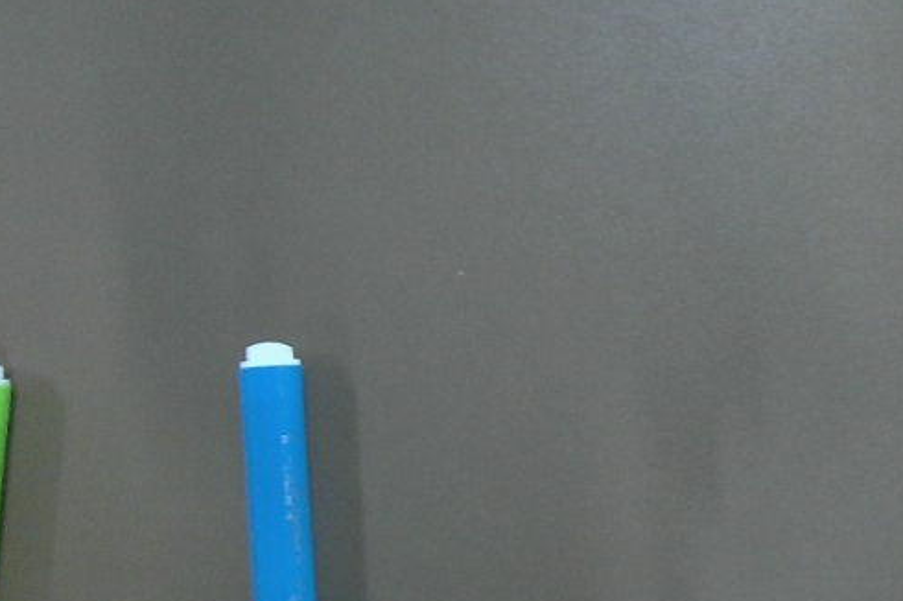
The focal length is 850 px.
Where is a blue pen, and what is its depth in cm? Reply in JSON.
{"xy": [271, 373], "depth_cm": 20.0}
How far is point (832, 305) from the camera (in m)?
0.216
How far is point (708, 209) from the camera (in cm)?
21.8
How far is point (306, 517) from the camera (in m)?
0.203
